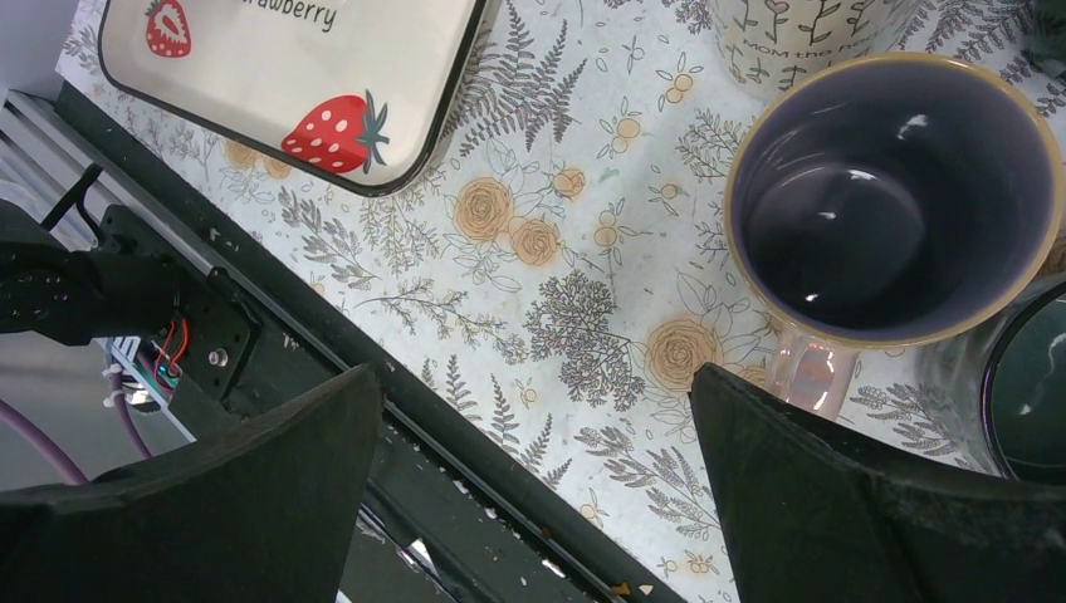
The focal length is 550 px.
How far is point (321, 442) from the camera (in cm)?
10.8
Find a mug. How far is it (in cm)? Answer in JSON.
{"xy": [898, 187], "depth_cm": 24.4}
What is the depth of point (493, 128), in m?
0.33
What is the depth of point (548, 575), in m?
0.32
